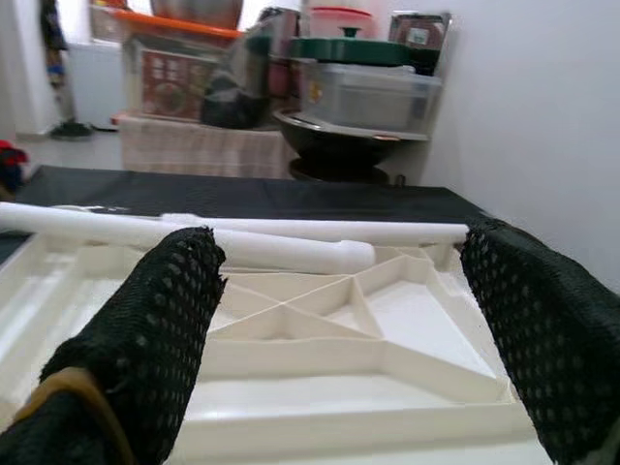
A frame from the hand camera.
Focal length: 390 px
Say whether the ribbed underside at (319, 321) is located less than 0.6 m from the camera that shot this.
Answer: yes
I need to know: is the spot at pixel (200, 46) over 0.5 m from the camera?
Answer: yes
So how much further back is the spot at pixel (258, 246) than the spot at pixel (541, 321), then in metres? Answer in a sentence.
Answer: The depth offset of the spot at pixel (258, 246) relative to the spot at pixel (541, 321) is 0.306 m.
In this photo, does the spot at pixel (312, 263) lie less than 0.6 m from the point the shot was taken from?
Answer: yes
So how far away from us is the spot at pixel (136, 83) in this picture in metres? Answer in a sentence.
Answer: Relative to the camera, the spot at pixel (136, 83) sits at a depth of 1.033 m.
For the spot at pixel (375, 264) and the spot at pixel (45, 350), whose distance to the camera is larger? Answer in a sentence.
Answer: In terms of distance to the camera, between the spot at pixel (375, 264) and the spot at pixel (45, 350) the larger belongs to the spot at pixel (375, 264).
